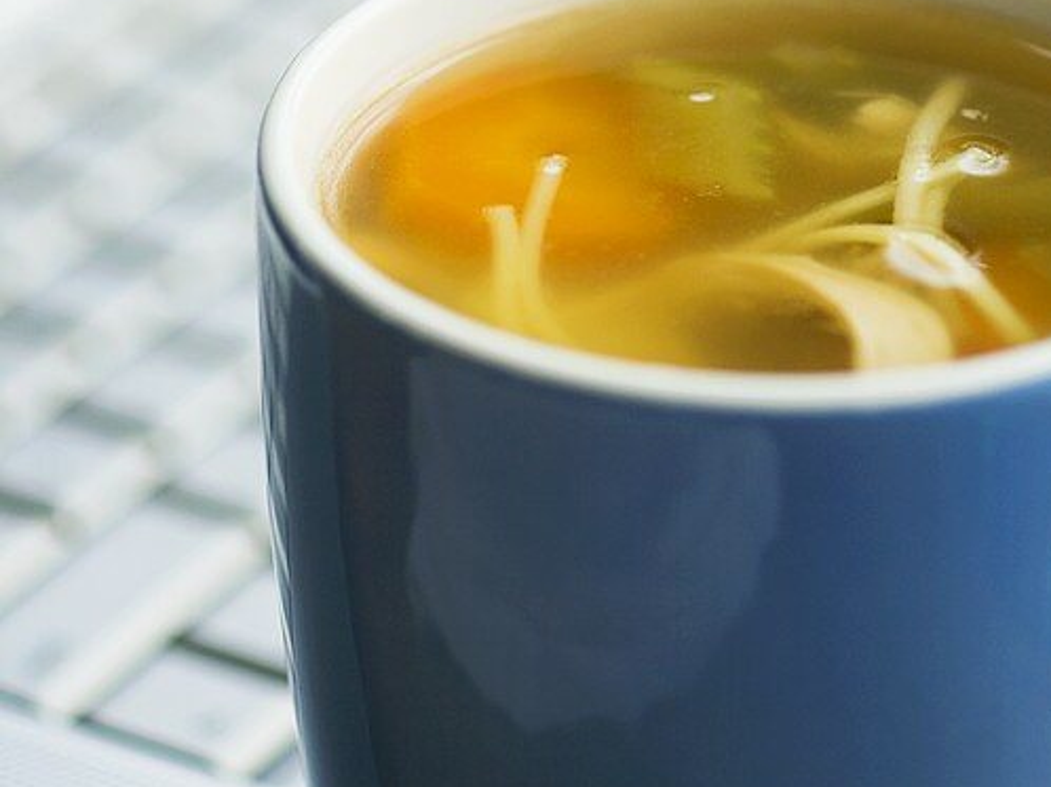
Input: How wide is the celery piece @ (705, 129), for grasping purposes?
Output: 1.1cm.
Input: Give the true size of the celery piece @ (705, 129) along its longest axis.
Output: 1.6cm.
